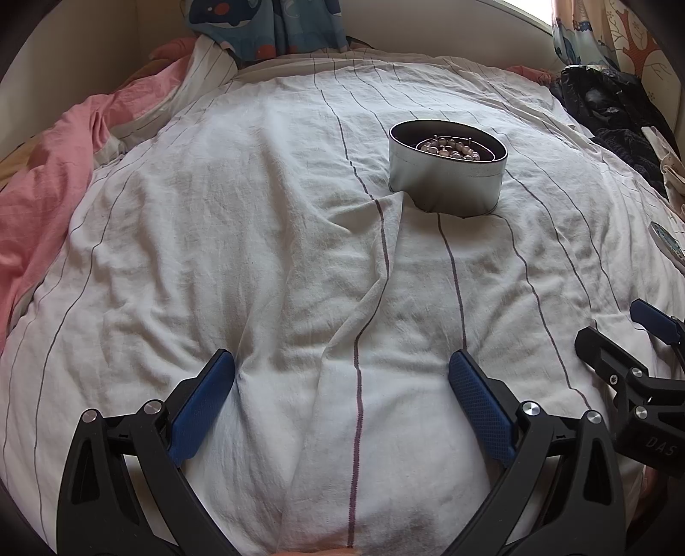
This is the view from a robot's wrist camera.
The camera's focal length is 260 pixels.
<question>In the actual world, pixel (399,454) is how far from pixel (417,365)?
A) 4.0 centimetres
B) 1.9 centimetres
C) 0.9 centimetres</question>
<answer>A</answer>
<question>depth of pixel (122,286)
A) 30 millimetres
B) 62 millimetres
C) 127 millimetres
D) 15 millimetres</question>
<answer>C</answer>
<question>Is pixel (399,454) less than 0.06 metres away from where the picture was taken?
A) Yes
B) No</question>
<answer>B</answer>
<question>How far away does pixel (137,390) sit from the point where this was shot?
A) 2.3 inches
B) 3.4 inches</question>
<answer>B</answer>
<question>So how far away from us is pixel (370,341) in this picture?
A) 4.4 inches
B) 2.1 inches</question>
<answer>A</answer>
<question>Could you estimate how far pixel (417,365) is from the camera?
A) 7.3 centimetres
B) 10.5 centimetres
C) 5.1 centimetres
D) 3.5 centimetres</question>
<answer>B</answer>
